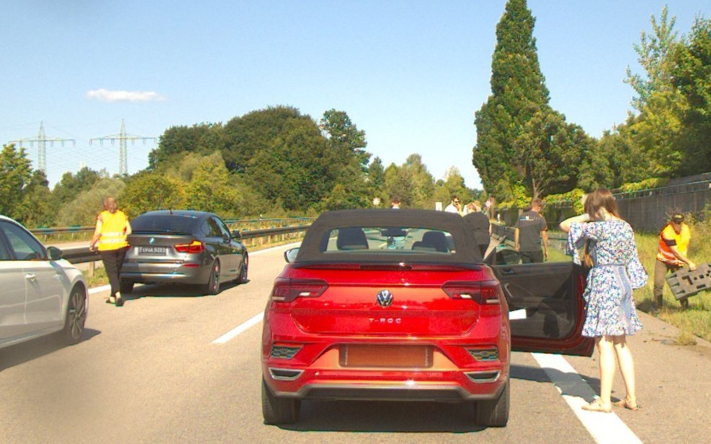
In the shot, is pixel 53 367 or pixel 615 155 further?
pixel 615 155

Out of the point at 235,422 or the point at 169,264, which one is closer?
the point at 235,422

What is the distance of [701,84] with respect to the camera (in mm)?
29277

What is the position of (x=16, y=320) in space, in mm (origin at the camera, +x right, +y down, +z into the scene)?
(-3233, 897, 10134)

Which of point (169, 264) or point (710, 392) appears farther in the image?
point (169, 264)

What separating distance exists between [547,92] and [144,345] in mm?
55392

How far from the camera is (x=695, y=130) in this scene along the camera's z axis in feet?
103

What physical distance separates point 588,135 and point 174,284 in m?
39.3

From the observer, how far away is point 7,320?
992cm

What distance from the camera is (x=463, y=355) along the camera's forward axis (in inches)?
267

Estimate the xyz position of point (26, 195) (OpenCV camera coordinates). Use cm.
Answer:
(-2306, -177, 7418)

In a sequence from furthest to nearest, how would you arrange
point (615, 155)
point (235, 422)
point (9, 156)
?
point (9, 156), point (615, 155), point (235, 422)

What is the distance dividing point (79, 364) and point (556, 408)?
16.1ft

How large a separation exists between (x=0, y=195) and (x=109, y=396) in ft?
224

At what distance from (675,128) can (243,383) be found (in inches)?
1233

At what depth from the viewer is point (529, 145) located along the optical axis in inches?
2085

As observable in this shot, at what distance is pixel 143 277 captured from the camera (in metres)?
17.2

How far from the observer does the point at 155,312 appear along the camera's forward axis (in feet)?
51.5

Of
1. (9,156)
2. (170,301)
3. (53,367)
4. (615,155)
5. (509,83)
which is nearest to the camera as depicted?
(53,367)

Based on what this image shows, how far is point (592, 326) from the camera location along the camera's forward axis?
805 cm

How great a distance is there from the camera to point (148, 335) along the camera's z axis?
504 inches

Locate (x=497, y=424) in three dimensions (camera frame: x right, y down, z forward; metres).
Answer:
(0.99, 1.35, 7.14)

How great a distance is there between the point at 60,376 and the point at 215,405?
225 cm
